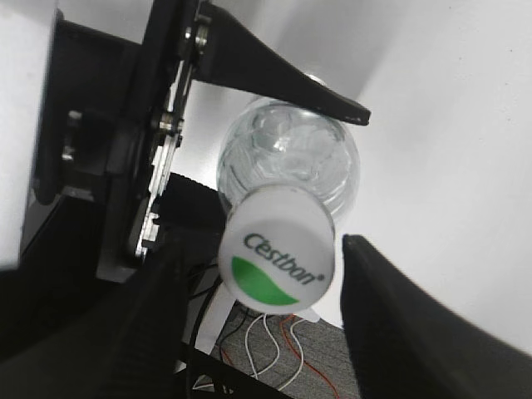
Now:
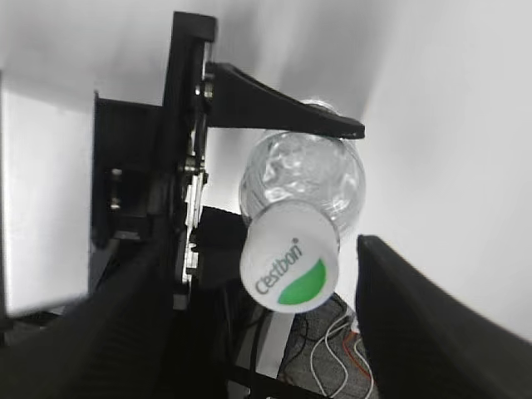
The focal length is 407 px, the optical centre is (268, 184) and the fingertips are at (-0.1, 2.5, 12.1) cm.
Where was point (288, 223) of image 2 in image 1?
[280, 212]
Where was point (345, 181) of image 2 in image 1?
[340, 169]
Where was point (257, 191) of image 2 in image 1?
[238, 165]
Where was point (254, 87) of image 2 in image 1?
[257, 43]
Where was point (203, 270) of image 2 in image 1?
[163, 246]
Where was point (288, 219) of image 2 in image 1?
[281, 208]
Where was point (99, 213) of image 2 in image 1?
[46, 162]
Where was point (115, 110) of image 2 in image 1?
[83, 40]
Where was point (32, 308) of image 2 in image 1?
out of view
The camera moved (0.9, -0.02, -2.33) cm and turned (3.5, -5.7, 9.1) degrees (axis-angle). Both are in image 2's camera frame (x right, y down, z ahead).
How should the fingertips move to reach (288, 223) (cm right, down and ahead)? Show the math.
In image 1: (280, 212)
Lens distortion: small
Corrected for the turn = (280, 212) rotated by (-3.5, 5.7, -9.1) degrees = (327, 232)
Disparity in x = 327 - 288 = 39 px
Pixels from centre = 327 - 268 = 59 px
Depth = (focal length × move right - pixels from centre × move ahead) / disparity = (407 × 0.9 - 59 × (-2.33)) / 39 = (366.3 - (-137.47)) / 39 = 503.77 / 39 = 12.9 cm
Right of the camera = (x - centre x) × depth / focal length = (288 - 268) × 12.9 / 407 = 0.6 cm
Down from the camera = (y - centre y) × depth / focal length = (223 - 184) × 12.9 / 407 = 1.2 cm
Offset = (right, down, depth) - fingertips = (0.6, 1.2, 12.9) - (-0.1, 2.5, 12.1) = (0.7, -1.3, 0.8) cm
Between the fingers? maybe
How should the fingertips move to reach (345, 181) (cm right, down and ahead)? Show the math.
In image 1: (340, 169)
Lens distortion: small
Corrected for the turn = (340, 169) rotated by (-3.5, 5.7, -9.1) degrees = (381, 179)
Disparity in x = 381 - 345 = 36 px
Pixels from centre = 381 - 268 = 113 px
Depth = (focal length × move right - pixels from centre × move ahead) / disparity = (407 × 0.9 - 113 × (-2.33)) / 36 = (366.3 - (-263.29)) / 36 = 629.59 / 36 = 17.5 cm
Right of the camera = (x - centre x) × depth / focal length = (345 - 268) × 17.5 / 407 = 3.3 cm
Down from the camera = (y - centre y) × depth / focal length = (181 - 184) × 17.5 / 407 = -0.1 cm
Offset = (right, down, depth) - fingertips = (3.3, -0.1, 17.5) - (-0.1, 2.5, 12.1) = (3.4, -2.6, 5.4) cm
Between the fingers? no
